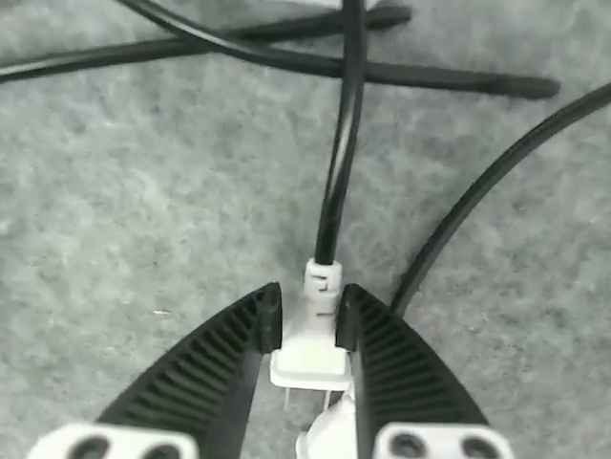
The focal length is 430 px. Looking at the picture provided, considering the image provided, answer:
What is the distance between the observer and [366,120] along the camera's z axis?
11.5 centimetres

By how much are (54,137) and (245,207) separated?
0.054 meters

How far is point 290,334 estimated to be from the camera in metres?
0.123

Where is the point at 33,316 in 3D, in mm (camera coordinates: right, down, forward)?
(-84, 29, 136)

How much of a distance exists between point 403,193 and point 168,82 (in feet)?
0.228

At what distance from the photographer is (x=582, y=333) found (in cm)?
13.6

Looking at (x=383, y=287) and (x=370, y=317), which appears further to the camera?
(x=383, y=287)

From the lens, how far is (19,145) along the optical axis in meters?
0.118

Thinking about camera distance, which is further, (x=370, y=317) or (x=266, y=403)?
(x=266, y=403)

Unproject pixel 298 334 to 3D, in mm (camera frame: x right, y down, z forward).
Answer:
(-1, 30, 122)

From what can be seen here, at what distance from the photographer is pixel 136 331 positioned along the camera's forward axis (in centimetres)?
13.7

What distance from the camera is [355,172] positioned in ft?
0.393

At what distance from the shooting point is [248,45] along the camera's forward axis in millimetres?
105

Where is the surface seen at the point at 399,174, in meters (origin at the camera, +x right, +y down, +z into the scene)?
(0.027, -0.014, 0.120)

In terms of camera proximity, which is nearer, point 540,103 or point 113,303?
point 540,103

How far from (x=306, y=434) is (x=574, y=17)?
0.145 m

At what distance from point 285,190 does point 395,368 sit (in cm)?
5.5

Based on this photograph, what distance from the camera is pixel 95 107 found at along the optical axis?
11.4 centimetres

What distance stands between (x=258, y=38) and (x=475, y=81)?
0.184 feet

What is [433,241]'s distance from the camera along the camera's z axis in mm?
125

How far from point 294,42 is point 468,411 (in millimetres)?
91
